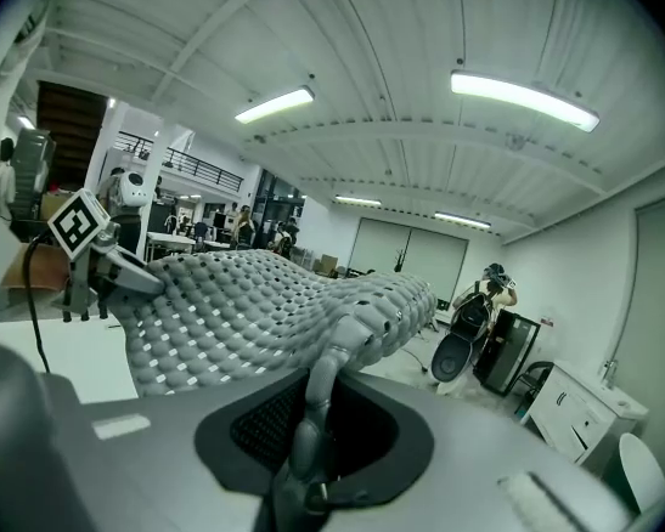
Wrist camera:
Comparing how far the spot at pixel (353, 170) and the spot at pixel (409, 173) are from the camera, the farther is the spot at pixel (353, 170).
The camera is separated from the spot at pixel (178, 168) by 541 centimetres.
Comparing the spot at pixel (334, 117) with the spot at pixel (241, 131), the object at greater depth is the spot at pixel (241, 131).
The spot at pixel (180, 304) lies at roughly 22 centimetres from the camera.
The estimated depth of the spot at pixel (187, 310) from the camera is 22 centimetres.
